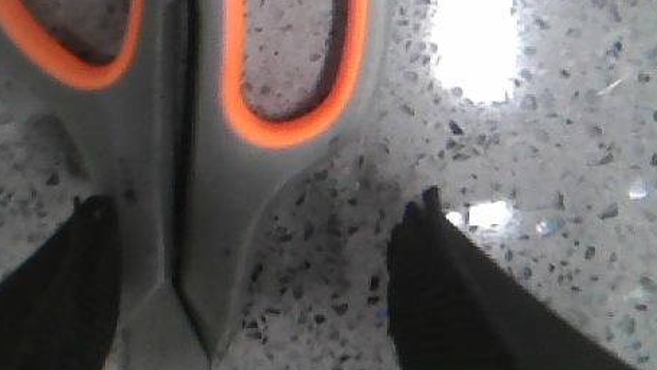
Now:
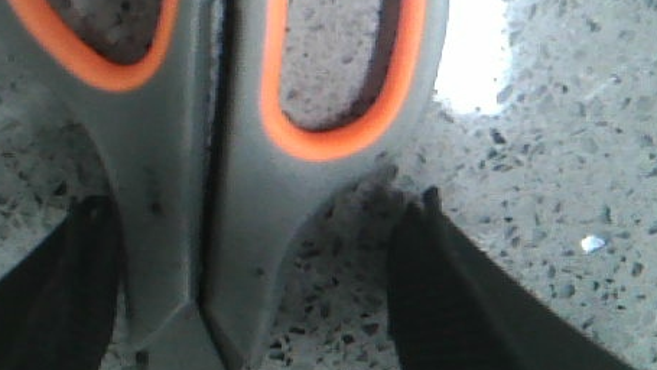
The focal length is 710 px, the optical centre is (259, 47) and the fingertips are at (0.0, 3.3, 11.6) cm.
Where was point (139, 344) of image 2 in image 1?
[121, 323]
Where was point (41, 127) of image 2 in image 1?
[34, 122]
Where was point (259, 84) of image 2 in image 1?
[219, 79]
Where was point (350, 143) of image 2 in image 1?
[305, 130]
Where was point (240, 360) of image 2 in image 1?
[215, 336]
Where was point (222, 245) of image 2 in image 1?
[193, 228]
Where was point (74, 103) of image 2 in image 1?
[52, 100]
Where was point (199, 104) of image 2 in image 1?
[168, 99]
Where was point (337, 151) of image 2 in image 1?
[294, 138]
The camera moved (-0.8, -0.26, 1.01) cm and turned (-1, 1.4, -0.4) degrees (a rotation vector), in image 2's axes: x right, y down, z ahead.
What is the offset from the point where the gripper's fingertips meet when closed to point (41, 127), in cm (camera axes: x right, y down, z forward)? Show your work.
Match in image 1: (34, 122)
Lens distortion: small
Corrected for the turn = (34, 122) rotated by (1, -1.4, 0.4) degrees = (15, 108)
Parallax in x = 15 − 41 = -26 px
Pixels from centre = 15 − 259 = -244 px
Depth = (focal length × move right − pixels from centre × move ahead) ÷ parallax = (710 × (-0.8) − (-244) × 1.01) ÷ (-26) = (-568 − (-246.44)) ÷ (-26) = -321.56 ÷ (-26) = 12.4 cm
Right of the camera = (x − centre x) × depth ÷ focal length = (41 − 259) × 12.4 ÷ 710 = -3.8 cm
Down from the camera = (y − centre y) × depth ÷ focal length = (127 − 47) × 12.4 ÷ 710 = 1.4 cm
From the fingertips = (right, down, depth) − fingertips = (-3.8, 1.4, 12.4) − (0.0, 3.3, 11.6) = (-3.8, -1.9, 0.8) cm
Is that point where the fingertips would close? maybe
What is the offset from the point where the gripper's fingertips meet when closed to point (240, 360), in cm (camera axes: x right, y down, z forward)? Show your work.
Match in image 1: (215, 336)
Lens distortion: small
Corrected for the turn = (215, 336) rotated by (1, -1.4, 0.4) degrees = (196, 322)
Parallax in x = 196 − 240 = -44 px
Pixels from centre = 196 − 259 = -63 px
Depth = (focal length × move right − pixels from centre × move ahead) ÷ parallax = (710 × (-0.8) − (-63) × 1.01) ÷ (-44) = (-568 − (-63.63)) ÷ (-44) = -504.37 ÷ (-44) = 11.5 cm
Right of the camera = (x − centre x) × depth ÷ focal length = (240 − 259) × 11.5 ÷ 710 = -0.3 cm
Down from the camera = (y − centre y) × depth ÷ focal length = (360 − 47) × 11.5 ÷ 710 = 5.1 cm
From the fingertips = (right, down, depth) − fingertips = (-0.3, 5.1, 11.5) − (0.0, 3.3, 11.6) = (-0.3, 1.8, -0.1) cm
Is that point where the fingertips would close? maybe
